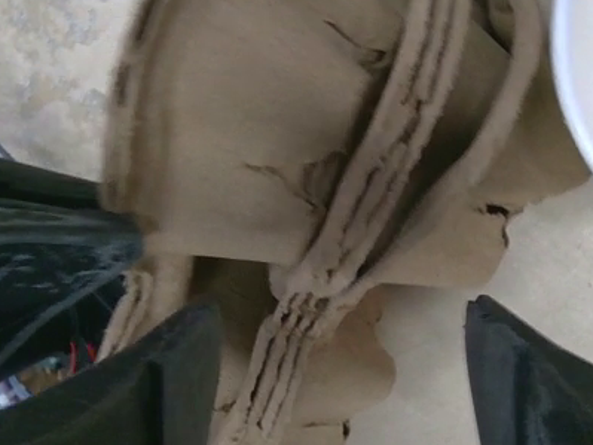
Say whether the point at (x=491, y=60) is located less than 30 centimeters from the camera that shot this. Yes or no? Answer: yes
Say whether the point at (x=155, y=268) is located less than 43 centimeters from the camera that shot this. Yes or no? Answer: yes
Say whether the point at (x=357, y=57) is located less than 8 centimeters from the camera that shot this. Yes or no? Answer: no
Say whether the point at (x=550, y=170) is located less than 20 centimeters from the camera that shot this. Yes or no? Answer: yes
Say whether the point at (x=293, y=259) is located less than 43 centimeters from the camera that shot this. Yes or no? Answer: yes
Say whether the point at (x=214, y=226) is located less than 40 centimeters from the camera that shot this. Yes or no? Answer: yes
